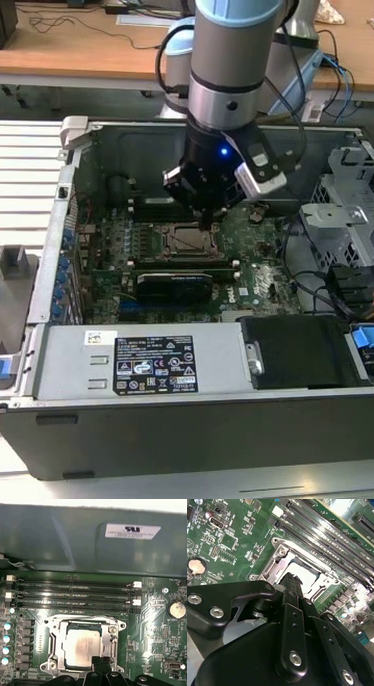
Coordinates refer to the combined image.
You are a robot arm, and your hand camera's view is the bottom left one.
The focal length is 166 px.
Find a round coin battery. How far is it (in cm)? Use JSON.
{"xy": [176, 609], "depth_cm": 19.9}
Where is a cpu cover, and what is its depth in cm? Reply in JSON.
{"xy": [114, 638], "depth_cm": 19.7}
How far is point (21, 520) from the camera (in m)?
0.094
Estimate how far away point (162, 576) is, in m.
0.205
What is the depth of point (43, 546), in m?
0.136
